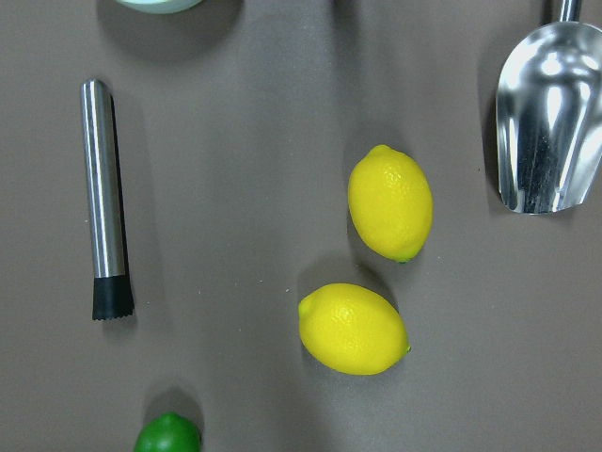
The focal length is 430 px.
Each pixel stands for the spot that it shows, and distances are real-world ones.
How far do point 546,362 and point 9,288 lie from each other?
1.565 ft

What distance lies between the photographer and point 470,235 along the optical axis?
0.375 metres

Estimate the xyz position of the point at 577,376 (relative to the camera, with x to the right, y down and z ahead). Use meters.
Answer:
(0.234, 0.129, 0.368)

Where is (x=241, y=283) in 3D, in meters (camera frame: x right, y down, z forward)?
(-0.054, 0.052, 0.383)

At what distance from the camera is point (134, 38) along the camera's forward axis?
1.291 feet

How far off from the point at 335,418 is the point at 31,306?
0.288 meters

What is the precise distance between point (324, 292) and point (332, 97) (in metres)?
0.171

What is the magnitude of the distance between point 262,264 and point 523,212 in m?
0.228

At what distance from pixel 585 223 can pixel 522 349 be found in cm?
12.0

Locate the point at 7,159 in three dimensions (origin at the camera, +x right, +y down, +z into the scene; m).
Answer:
(-0.268, -0.059, 0.396)

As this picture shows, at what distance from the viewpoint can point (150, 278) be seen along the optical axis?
386 mm

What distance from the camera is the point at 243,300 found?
38.2 cm

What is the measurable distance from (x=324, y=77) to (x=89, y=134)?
0.209m

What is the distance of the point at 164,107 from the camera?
0.390m

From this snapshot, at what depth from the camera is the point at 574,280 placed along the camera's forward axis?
0.370 metres

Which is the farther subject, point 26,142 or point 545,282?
point 26,142

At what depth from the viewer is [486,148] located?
0.376 meters

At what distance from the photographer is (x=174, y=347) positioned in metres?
0.384

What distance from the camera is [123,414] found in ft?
1.260
